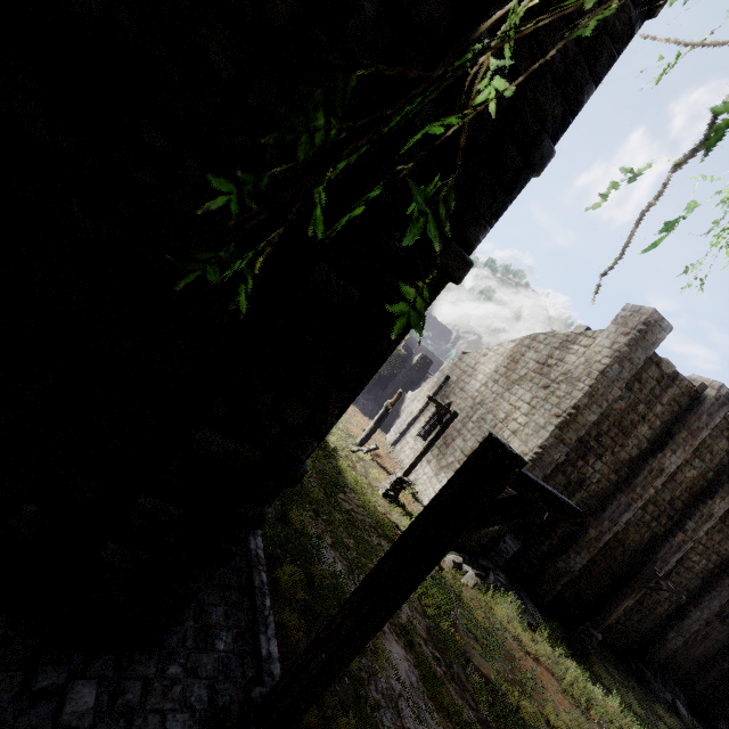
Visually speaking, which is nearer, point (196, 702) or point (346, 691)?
point (196, 702)

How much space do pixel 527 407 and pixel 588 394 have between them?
2813 millimetres

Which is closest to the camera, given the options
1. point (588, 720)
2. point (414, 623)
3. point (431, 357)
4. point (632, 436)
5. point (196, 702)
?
point (196, 702)

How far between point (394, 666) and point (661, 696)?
2014 cm

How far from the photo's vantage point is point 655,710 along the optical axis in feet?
51.7

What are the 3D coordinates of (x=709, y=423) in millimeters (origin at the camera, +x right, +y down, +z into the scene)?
(14460, 2462, 15297)

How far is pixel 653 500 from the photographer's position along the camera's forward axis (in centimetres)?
1661

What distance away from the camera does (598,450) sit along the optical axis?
15.4 meters

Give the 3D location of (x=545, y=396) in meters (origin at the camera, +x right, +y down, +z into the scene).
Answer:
(7.90, 1.42, 15.95)

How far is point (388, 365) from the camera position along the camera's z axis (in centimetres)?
3064

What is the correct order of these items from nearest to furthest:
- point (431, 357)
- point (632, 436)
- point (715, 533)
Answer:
point (632, 436) → point (715, 533) → point (431, 357)

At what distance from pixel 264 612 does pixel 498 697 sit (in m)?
7.42

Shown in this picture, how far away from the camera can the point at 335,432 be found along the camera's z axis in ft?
62.5

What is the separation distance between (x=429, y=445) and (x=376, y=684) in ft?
29.8

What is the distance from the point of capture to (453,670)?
891 centimetres

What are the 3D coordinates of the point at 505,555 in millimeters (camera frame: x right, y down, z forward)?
(7152, 9700, 18531)

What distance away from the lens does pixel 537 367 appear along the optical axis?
17.4m

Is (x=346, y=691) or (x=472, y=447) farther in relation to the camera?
(x=472, y=447)

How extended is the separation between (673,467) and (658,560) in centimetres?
510

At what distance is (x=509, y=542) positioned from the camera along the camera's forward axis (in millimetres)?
21109

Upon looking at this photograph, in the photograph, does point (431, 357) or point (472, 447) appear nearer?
point (472, 447)

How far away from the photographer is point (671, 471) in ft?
51.6

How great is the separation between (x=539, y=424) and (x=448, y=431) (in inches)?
240
